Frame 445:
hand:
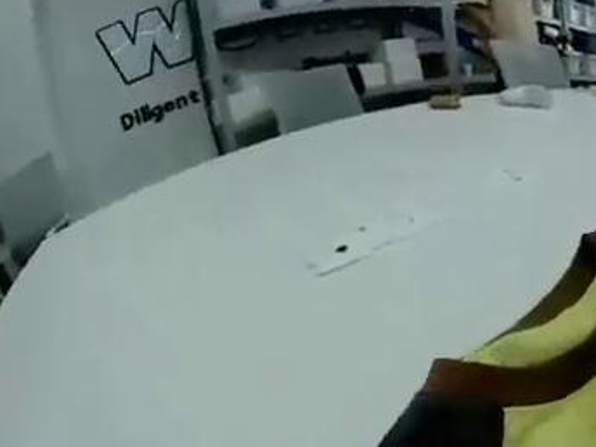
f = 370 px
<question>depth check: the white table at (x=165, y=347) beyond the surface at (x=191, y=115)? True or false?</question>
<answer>False.</answer>
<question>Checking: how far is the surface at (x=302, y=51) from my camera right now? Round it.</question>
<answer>2.4 metres.</answer>
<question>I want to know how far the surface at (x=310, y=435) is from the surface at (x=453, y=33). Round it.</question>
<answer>2.5 metres.</answer>
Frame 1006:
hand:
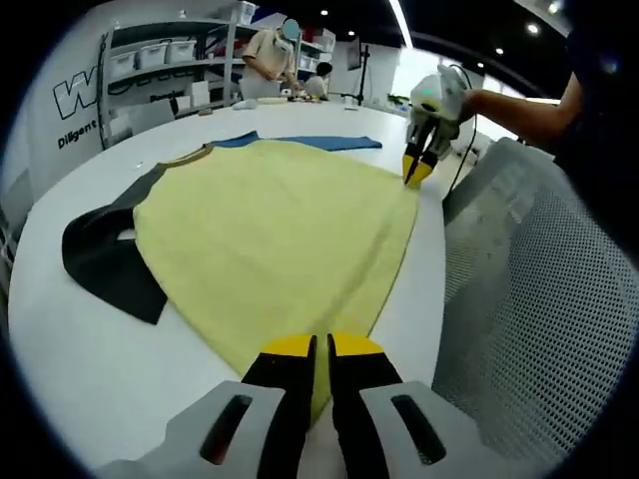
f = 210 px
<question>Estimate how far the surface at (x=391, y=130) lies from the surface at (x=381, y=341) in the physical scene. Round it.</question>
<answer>0.9 metres.</answer>
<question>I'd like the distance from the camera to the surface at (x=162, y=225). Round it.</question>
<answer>0.2 metres.</answer>
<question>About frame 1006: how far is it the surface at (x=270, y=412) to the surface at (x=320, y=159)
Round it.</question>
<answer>0.4 metres.</answer>
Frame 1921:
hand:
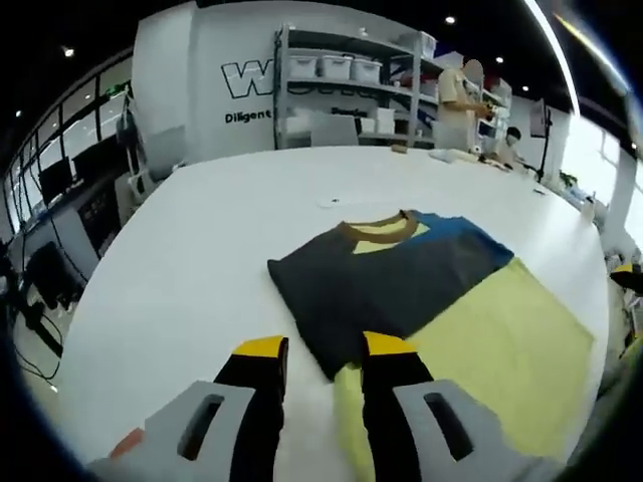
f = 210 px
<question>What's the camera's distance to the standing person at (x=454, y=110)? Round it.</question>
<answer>1.2 metres.</answer>
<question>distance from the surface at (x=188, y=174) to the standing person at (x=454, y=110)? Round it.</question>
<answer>1.8 metres.</answer>
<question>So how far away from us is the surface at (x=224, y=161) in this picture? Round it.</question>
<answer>0.7 metres.</answer>
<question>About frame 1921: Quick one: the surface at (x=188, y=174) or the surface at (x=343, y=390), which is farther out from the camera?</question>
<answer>The surface at (x=188, y=174).</answer>
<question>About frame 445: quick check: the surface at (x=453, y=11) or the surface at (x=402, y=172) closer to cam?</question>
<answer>The surface at (x=402, y=172).</answer>
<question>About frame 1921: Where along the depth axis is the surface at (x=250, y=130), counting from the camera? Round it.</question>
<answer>2.1 metres.</answer>
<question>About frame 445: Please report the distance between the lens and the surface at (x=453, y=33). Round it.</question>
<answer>2.0 metres.</answer>
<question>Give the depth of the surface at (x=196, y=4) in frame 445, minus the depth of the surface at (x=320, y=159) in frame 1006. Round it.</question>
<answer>1.6 metres.</answer>
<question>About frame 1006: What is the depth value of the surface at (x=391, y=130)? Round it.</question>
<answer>0.8 metres.</answer>
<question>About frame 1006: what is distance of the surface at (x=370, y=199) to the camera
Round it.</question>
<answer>0.3 metres.</answer>
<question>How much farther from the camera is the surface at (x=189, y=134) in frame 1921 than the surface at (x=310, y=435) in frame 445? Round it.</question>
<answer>1.5 metres.</answer>
